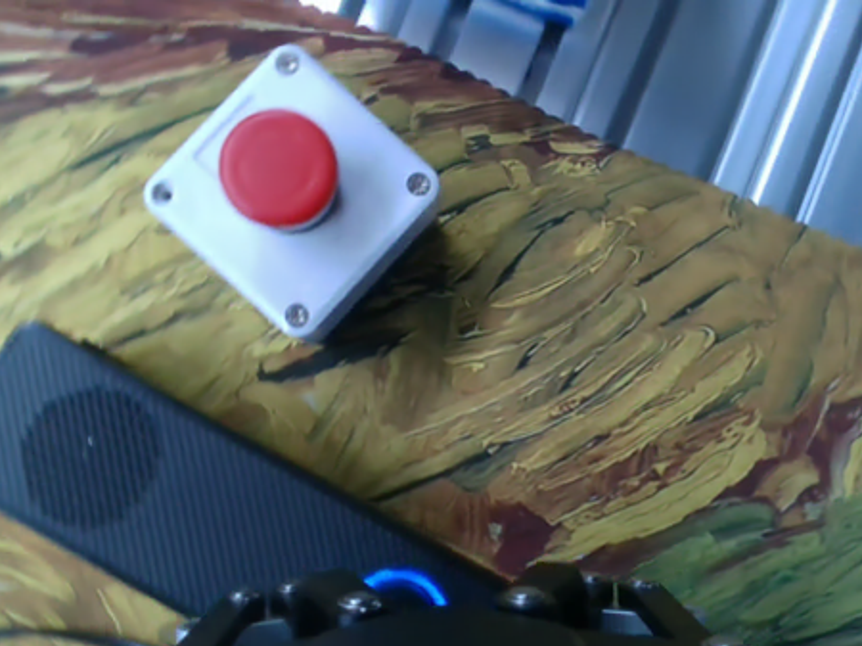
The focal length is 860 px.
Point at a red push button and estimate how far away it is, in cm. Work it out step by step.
Pixel: (292, 186)
Opposite edges: (219, 168), (336, 168)
Apparent size = 336 - 219 = 117 px
Actual size ≈ 3.3 cm
Depth = focal length * actual size / apparent size = 860 * 3.3 / 117 = 24.3 cm
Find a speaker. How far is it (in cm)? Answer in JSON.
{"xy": [156, 489], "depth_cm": 28.2}
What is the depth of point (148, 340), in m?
0.338
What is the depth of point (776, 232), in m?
0.347
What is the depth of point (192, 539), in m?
0.281
